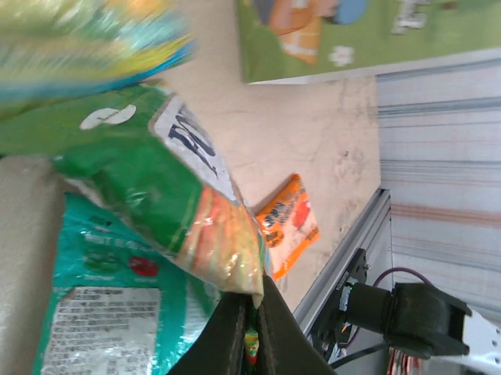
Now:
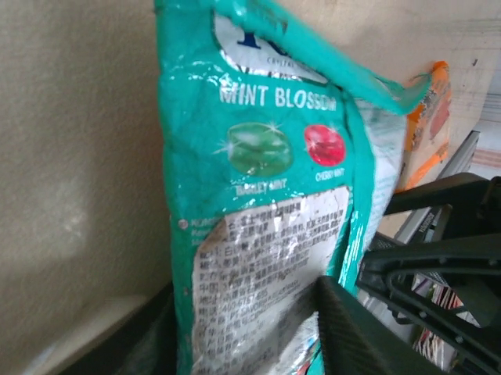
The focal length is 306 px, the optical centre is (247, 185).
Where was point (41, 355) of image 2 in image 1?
out of view
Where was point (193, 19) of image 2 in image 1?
[55, 269]
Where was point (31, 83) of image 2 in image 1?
out of view
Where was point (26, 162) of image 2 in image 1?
out of view
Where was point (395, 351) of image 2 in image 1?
on the gripper
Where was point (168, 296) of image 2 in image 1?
on the gripper
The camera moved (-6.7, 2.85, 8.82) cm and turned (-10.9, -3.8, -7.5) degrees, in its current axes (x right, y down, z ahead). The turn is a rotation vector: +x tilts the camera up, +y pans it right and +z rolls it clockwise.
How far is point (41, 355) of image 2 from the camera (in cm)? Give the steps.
Same point in image 1: out of view, so can't triangulate
Depth ≈ 7.0 cm
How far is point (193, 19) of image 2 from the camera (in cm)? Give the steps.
Same point in image 1: (55, 269)
Lens distortion: small
Without the rotation = (55, 269) rotated by (10.9, 3.8, 7.5) degrees = (82, 184)
Parallax in y = 184 - 19 = 165 px
Pixels from centre = 184 - 185 = -1 px
Depth = (focal length · move down - pixels from centre · move ahead) / parallax = (306 · 2.85 - (-1) · 8.82) / 165 = (872.1 - (-8.82)) / 165 = 880.92 / 165 = 5.3 cm
